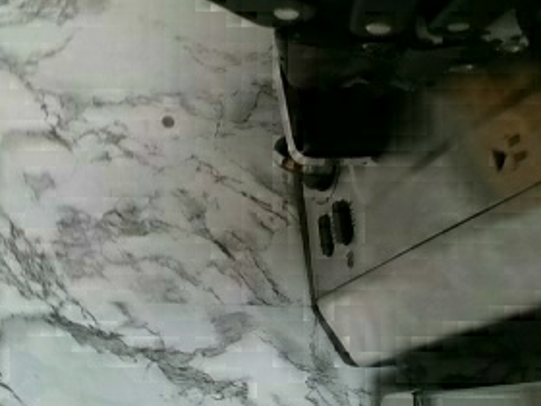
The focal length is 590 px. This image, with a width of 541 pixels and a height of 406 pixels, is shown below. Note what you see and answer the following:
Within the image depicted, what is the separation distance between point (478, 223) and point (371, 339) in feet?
0.255

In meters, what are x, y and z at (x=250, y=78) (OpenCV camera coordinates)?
(-0.010, -0.063, 0.300)

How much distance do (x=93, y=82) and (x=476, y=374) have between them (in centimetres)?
22.1

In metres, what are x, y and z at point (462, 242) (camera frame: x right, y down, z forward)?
(0.050, 0.010, 0.157)

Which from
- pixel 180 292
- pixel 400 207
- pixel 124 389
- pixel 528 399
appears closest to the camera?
pixel 528 399

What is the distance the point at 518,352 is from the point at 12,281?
229 mm

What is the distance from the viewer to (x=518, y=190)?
138mm

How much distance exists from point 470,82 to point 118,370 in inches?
6.58

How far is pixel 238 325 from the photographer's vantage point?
25.4cm

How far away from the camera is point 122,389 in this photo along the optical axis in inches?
9.10

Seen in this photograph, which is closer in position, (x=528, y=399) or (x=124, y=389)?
(x=528, y=399)

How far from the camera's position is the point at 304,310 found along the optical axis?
26.5 cm

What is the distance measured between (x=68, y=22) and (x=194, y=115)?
74 mm

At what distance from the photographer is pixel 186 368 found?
0.791 feet

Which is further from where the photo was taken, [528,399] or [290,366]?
[290,366]

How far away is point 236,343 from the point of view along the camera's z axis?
25.1 cm

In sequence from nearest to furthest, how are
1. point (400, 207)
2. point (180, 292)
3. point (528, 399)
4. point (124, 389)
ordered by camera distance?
point (528, 399) < point (400, 207) < point (124, 389) < point (180, 292)

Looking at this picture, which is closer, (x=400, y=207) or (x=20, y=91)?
(x=400, y=207)

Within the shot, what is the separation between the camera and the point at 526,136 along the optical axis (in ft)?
0.443

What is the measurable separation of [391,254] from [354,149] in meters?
0.036

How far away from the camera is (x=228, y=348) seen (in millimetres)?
249

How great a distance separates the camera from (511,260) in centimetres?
14.6

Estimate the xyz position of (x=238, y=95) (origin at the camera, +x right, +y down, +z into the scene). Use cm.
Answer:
(-1.6, -5.3, 29.4)
